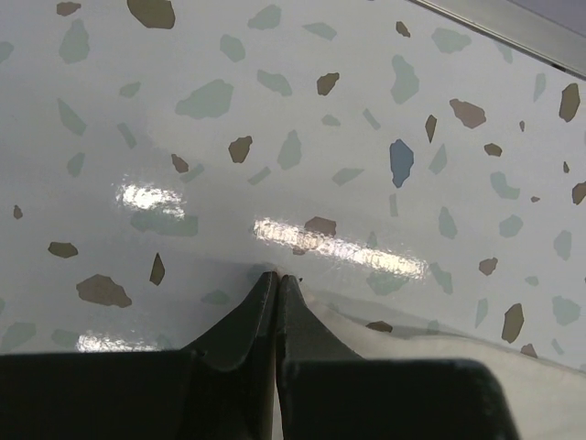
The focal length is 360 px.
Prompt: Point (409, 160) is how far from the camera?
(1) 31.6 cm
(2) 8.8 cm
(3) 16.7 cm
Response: 3

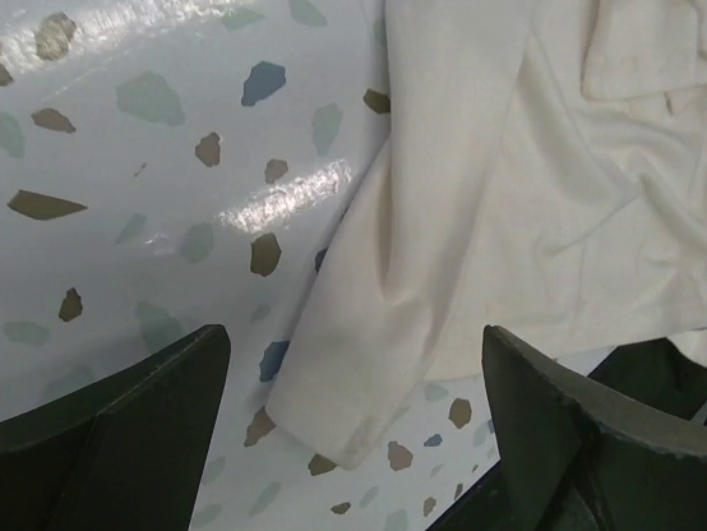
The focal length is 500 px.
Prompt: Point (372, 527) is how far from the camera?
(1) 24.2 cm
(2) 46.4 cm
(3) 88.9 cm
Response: 1

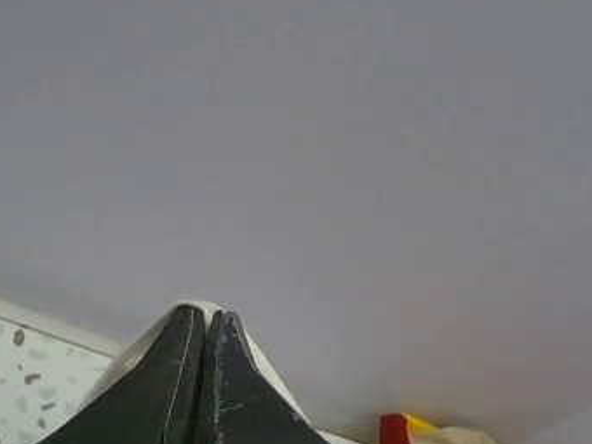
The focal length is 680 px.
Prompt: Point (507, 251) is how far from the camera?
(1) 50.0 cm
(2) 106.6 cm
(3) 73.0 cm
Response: 3

